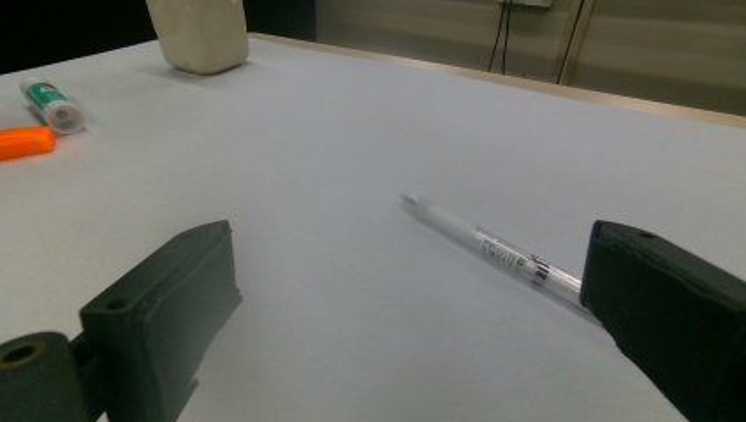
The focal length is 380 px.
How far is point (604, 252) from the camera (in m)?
0.082
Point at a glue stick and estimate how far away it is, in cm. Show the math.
Position in the image: (60, 113)
Opposite edges: (42, 115), (63, 94)
Size in the image = √((63 − 42)² + (115 − 94)²) = 30 px
True size ≈ 2.4 cm
Depth = focal length × true size ÷ size in the image = 380 × 2.4 ÷ 30 = 30.4 cm
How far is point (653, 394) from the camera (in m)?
0.142
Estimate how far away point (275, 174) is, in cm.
26.6
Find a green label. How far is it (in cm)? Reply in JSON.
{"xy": [43, 92], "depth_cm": 31.8}
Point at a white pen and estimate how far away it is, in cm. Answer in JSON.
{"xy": [525, 264], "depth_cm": 18.5}
